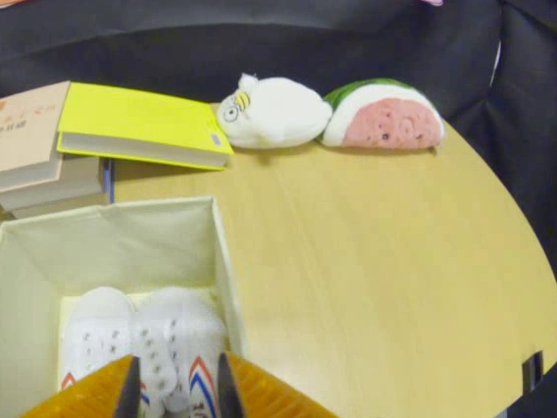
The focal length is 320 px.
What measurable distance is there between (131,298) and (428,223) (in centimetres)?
47.5

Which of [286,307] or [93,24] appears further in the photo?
[93,24]

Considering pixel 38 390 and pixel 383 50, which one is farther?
pixel 383 50

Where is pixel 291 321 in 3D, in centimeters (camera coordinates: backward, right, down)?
(-34.4, 2.1, 14.5)

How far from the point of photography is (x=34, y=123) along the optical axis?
0.336 meters

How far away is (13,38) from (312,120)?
2.046ft

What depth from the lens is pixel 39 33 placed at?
0.403 metres

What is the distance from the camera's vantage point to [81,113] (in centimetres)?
36.6

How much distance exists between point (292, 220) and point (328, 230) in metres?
0.053

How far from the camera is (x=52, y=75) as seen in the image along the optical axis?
48.6 centimetres

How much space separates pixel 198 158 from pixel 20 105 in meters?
0.327

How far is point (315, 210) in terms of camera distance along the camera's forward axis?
0.475 metres

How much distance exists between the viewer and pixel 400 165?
0.619m

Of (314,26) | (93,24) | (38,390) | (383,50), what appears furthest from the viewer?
(383,50)

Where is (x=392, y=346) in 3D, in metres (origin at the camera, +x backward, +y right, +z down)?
(-0.338, 0.155, 0.183)

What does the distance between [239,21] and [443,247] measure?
0.627m

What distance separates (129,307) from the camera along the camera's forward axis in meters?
0.293

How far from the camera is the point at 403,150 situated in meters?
0.667

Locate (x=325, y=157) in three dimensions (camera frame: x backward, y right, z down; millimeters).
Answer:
(-582, 91, -109)

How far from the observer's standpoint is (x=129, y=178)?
0.460m

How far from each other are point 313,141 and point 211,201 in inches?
16.21

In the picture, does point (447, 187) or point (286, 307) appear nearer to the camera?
point (286, 307)

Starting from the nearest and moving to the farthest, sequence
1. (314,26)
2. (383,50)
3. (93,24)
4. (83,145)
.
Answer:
(83,145) → (93,24) → (314,26) → (383,50)
